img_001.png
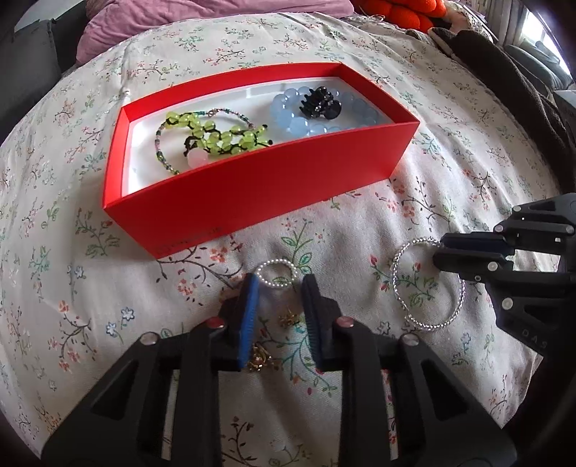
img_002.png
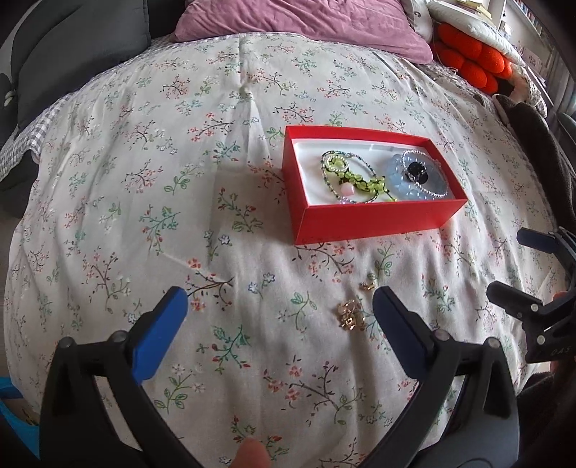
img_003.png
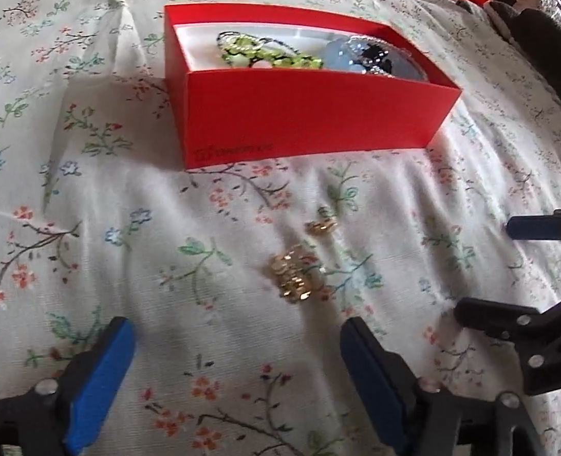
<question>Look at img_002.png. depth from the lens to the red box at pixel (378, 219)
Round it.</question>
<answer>The camera is 17 cm from the red box at pixel (378, 219).</answer>
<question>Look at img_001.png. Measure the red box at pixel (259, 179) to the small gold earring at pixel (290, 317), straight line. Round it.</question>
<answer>Somewhere around 7 cm.</answer>
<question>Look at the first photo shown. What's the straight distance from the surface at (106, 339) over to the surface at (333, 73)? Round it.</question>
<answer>Approximately 25 cm.</answer>
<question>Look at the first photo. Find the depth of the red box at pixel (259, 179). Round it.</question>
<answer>10 cm or so.</answer>
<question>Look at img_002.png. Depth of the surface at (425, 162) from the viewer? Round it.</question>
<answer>It's 20 cm away.</answer>
